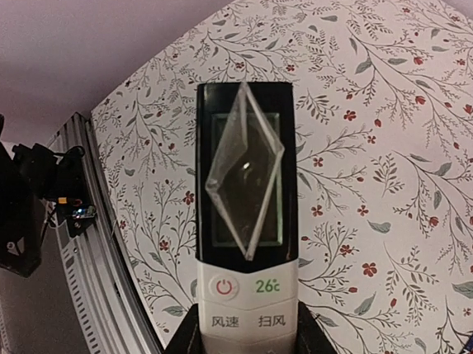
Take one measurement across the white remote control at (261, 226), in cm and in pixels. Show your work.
Real size ≈ 2.7 cm
Edge pixels: (197, 226), (297, 226)
Size in the image = 297 − 197 = 100 px
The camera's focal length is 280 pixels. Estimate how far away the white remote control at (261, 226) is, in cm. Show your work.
Distance from the camera = focal length × real size ÷ size in the image = 280 × 2.7 ÷ 100 = 7.6 cm
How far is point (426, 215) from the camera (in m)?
0.274
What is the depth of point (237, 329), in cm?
7.1
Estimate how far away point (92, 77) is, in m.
0.562
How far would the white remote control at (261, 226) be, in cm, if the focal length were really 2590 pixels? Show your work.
Distance from the camera = focal length × real size ÷ size in the image = 2590 × 2.7 ÷ 100 = 69.9 cm
